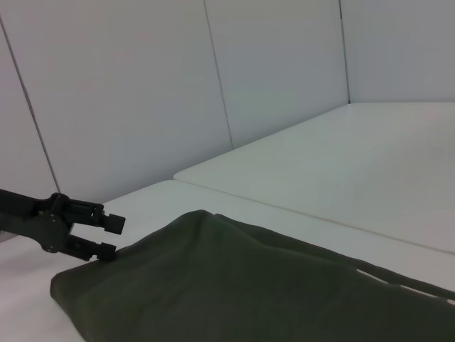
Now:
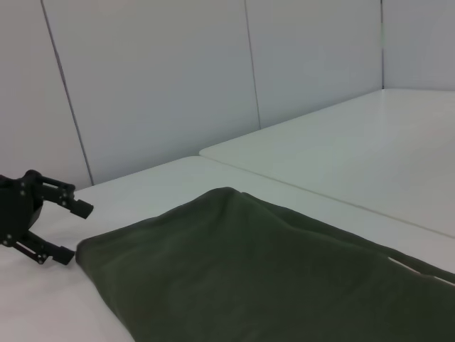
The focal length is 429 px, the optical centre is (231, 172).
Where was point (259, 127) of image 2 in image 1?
[231, 147]
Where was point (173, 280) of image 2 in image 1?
[148, 308]
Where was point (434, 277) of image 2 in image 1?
[401, 286]
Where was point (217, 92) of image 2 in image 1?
[187, 116]
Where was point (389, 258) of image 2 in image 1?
[358, 270]
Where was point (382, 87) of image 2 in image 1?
[348, 101]
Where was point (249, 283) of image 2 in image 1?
[224, 305]
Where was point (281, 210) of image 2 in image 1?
[254, 229]
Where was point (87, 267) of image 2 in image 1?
[61, 301]
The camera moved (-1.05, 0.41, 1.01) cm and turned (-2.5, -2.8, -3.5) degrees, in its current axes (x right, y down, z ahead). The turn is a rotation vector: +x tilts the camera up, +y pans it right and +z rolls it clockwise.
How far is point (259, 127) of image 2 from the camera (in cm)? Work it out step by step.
Same point in image 1: (231, 147)
Lens distortion: small
Corrected for the turn = (231, 147) rotated by (2.5, 2.8, 3.5) degrees = (254, 129)
Disparity in x = 254 - 259 = -5 px, too small to triangulate
Depth ≈ 96.6 cm
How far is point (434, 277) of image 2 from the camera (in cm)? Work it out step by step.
Same point in image 1: (401, 286)
Lens distortion: small
Corrected for the turn = (401, 286) rotated by (2.5, 2.8, 3.5) degrees = (417, 279)
Disparity in x = 417 - 434 = -17 px
Pixels from centre = 417 - 231 = 186 px
Depth = (focal length * move right - pixels from centre * move ahead) / disparity = (429 * (-1.05) - 186 * 1.01) / (-17) = (-450.45 - 187.86) / (-17) = -638.31 / (-17) = 37.5 cm
